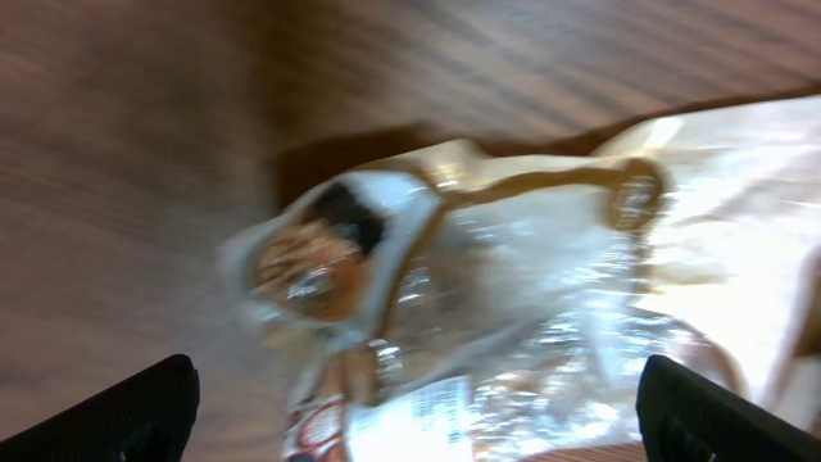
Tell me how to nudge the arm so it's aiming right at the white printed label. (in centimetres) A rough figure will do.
0 centimeters right and 5 centimeters down.
